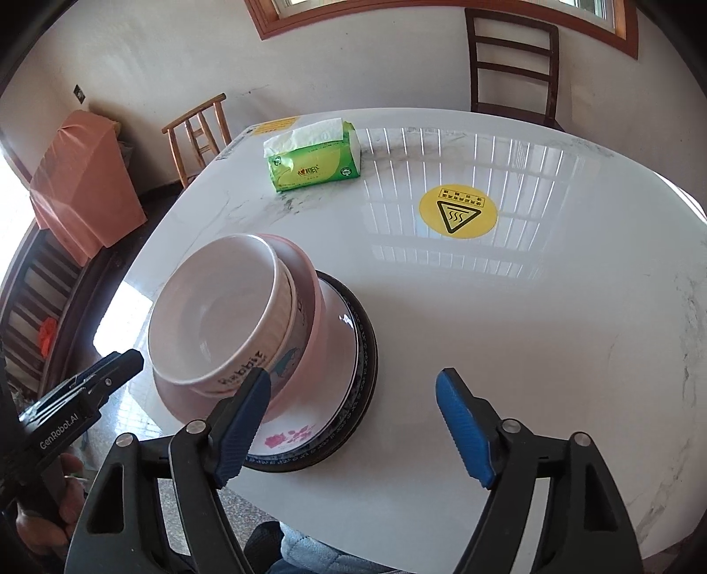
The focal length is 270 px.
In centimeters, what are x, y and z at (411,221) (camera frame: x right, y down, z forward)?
(7.0, -9.3, 30.9)

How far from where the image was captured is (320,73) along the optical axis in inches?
33.71

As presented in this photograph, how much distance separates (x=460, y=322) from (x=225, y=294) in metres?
0.206

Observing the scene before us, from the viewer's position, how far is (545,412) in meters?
0.177

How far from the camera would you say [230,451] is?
67 millimetres

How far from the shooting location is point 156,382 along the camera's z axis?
0.158 m

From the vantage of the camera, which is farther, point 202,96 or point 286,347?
point 202,96

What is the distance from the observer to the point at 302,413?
209 mm

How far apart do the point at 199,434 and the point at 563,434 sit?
26.0cm

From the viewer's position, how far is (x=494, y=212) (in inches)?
11.41

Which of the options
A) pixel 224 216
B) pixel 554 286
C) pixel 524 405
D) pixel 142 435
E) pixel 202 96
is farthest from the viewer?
pixel 202 96

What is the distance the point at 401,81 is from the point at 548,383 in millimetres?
1128

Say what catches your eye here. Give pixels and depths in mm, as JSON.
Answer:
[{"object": "pale plate", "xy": [327, 411], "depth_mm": 191}, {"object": "yellow sticker", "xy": [458, 210], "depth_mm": 303}]

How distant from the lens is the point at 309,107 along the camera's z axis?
3.382ft

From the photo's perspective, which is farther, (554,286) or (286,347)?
(554,286)

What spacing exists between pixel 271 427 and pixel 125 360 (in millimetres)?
134

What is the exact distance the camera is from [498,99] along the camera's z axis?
28.23 inches

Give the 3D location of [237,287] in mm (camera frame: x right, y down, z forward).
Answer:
(-90, -10, 198)
